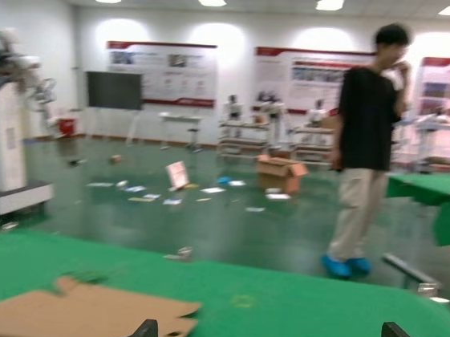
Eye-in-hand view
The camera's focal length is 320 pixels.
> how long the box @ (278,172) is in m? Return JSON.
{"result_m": 0.61}
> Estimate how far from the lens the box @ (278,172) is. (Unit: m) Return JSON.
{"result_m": 4.34}
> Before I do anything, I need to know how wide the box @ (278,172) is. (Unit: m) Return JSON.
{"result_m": 0.40}
